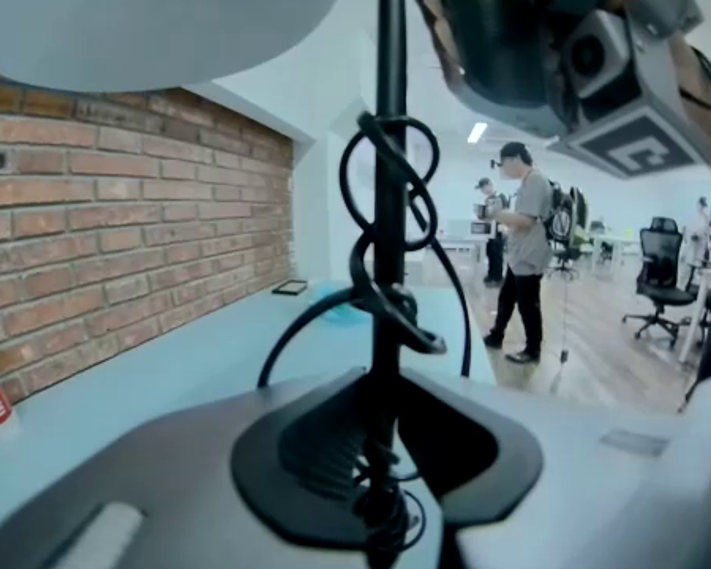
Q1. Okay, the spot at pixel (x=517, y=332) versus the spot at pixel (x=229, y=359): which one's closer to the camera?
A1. the spot at pixel (x=229, y=359)

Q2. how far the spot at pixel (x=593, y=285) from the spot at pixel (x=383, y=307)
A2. 480 centimeters

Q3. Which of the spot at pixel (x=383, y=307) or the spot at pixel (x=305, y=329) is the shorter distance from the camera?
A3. the spot at pixel (x=383, y=307)

